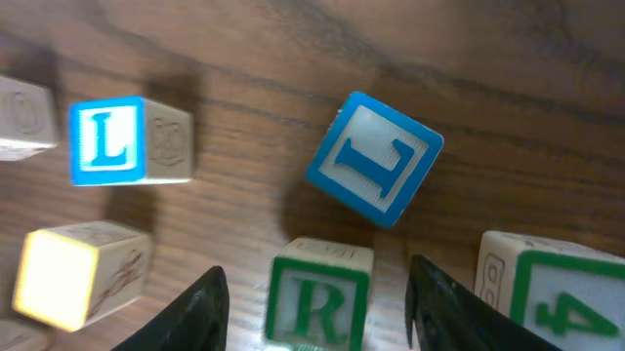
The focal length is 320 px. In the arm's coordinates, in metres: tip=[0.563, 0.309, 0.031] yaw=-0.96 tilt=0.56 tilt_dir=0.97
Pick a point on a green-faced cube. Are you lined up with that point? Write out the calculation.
Green-faced cube: pixel (322, 268)
Going straight down, the gripper lands at: (309, 289)
Offset right in the image ≈ 0.004 m
Offset up in the image ≈ 0.006 m
Image right, in the arm's axes = (cos(yaw), sin(yaw)) = (cos(-0.96), sin(-0.96)) = (0.574, -0.819)
Image up, in the arm's axes = (-sin(yaw), cos(yaw)) = (0.819, 0.574)
Move = offset right · image right + offset up · image up = 0.004 · (0.574, -0.819) + 0.006 · (0.819, 0.574) = (0.007, 0.000) m
Target = tip + move = (0.563, 0.309) + (0.007, 0.000) = (0.570, 0.309) m
Length of the move = √(0.007² + 0.000²) = 0.007 m
Lined up (within 0.02 m)? 0.007 < 0.02, so yes
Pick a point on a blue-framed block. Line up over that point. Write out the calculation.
Blue-framed block: pixel (350, 159)
Going straight down, the gripper lands at: (309, 289)
Offset right in the image ≈ 0.013 m
Offset up in the image ≈ 0.039 m
Image right, in the arm's axes = (cos(yaw), sin(yaw)) = (cos(-0.96), sin(-0.96)) = (0.574, -0.819)
Image up, in the arm's axes = (-sin(yaw), cos(yaw)) = (0.819, 0.574)
Move = offset right · image right + offset up · image up = 0.013 · (0.574, -0.819) + 0.039 · (0.819, 0.574) = (0.039, 0.012) m
Target = tip + move = (0.563, 0.309) + (0.039, 0.012) = (0.602, 0.321) m
Length of the move = √(0.039² + 0.012²) = 0.041 m
Lined up already (within 0.02 m)? 0.041 ≥ 0.02, so no
